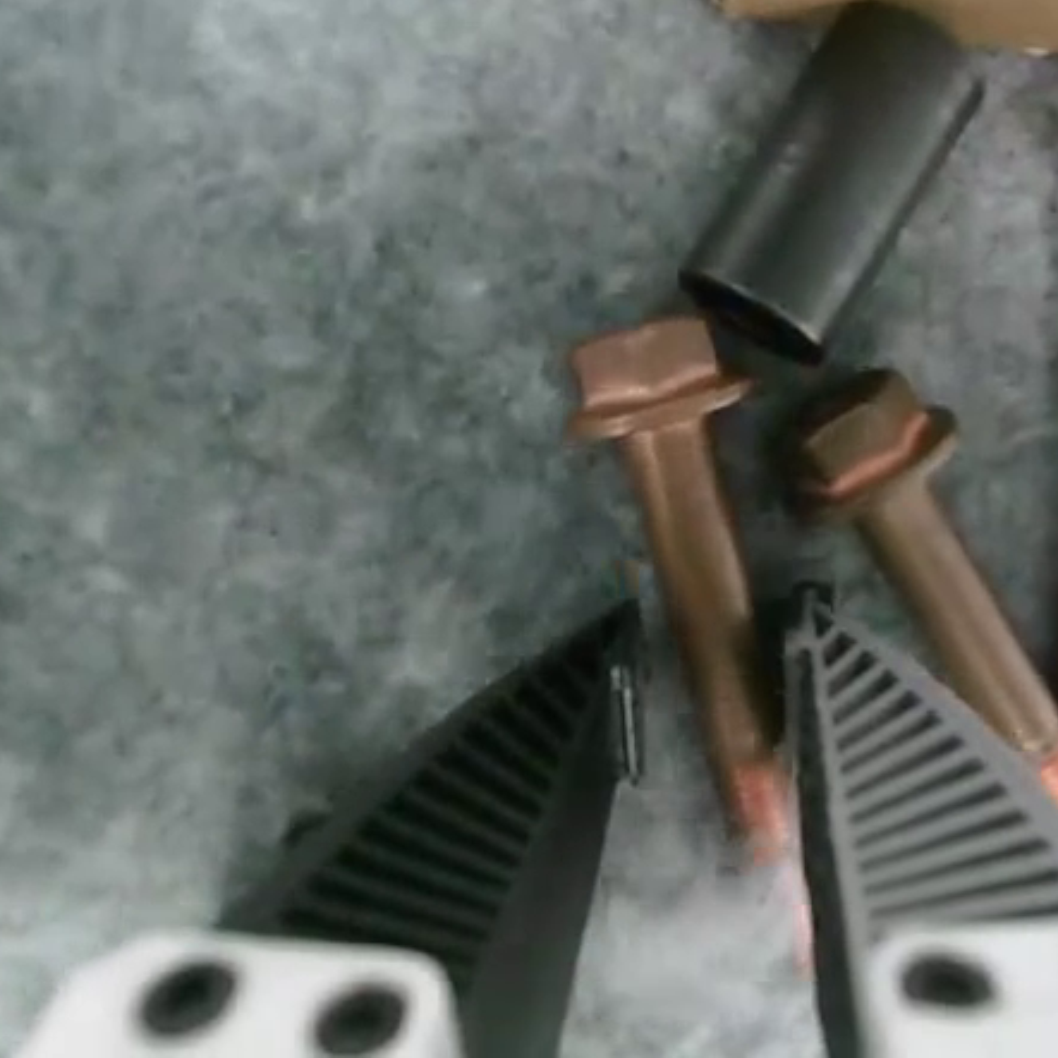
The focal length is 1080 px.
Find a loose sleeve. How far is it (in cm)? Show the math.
Location: (834, 175)
Edge pixels: (738, 334), (930, 22)
Span in pixels = √((930 - 738)² + (334 - 22)²) = 366 px
Physical span ≈ 3.6 cm
Distance from the camera = focal length · physical span / span in pixels = 1080 · 3.6 / 366 = 10.6 cm
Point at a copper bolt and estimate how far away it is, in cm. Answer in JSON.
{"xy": [683, 506], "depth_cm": 11.0}
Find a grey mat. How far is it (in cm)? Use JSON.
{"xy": [199, 338], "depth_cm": 10.7}
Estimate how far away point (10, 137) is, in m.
0.103
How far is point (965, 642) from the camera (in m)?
0.117
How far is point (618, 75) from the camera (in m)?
0.115
